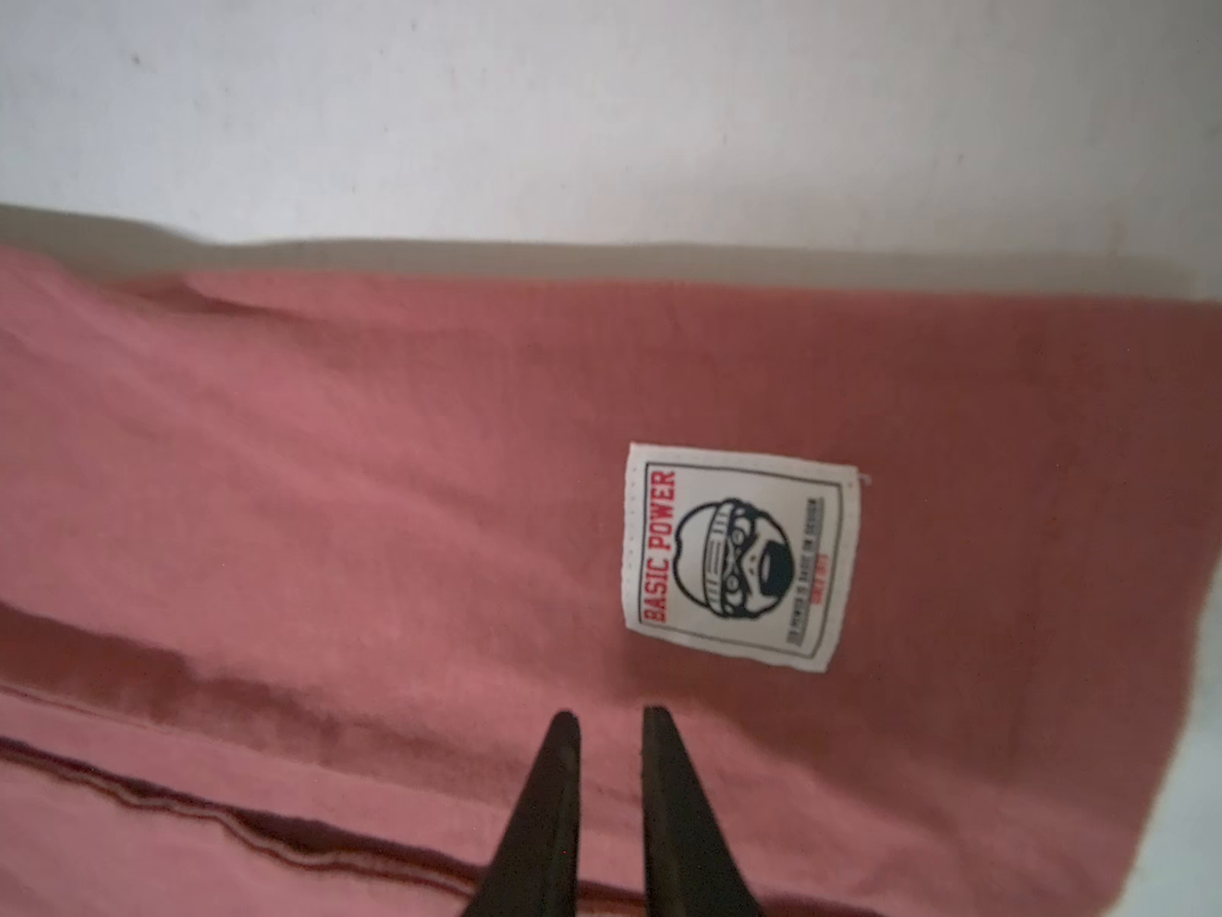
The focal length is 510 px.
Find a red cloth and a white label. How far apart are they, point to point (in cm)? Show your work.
Red cloth: at (243, 510), depth ≈ 11.3 cm
White label: at (737, 523), depth ≈ 9.4 cm
Offset across the image ≈ 10.4 cm
Depth offset = 11.3 − 9.4 = 1.9 cm
Straight-line distance = √(offset across the image² + depth offset²) = √(10.4² + 1.9²) = 10.6 cm
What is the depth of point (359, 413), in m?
0.100
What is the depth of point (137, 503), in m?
0.117
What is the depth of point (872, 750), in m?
0.100
